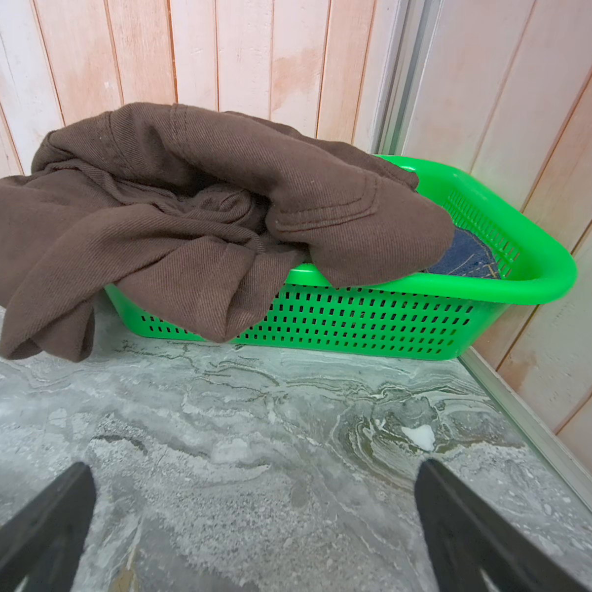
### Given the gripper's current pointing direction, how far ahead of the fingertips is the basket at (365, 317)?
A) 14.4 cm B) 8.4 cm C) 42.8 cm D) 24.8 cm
A) 14.4 cm

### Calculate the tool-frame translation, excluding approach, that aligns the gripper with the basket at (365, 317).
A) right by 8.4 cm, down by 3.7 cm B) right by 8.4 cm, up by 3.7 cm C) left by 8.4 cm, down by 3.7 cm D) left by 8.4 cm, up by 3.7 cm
A) right by 8.4 cm, down by 3.7 cm

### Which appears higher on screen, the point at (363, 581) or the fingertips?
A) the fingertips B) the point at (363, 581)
A) the fingertips

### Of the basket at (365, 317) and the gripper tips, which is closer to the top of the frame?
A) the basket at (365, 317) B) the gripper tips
A) the basket at (365, 317)

